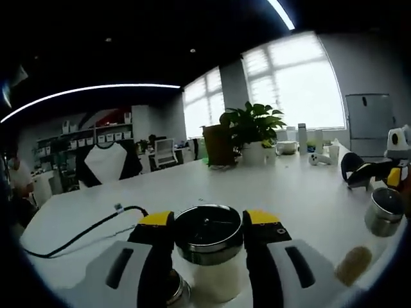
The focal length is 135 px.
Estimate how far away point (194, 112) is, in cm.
381.2
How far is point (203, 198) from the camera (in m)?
0.40
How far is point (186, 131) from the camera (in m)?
4.22
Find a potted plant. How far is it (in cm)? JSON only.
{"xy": [254, 128], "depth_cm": 72.4}
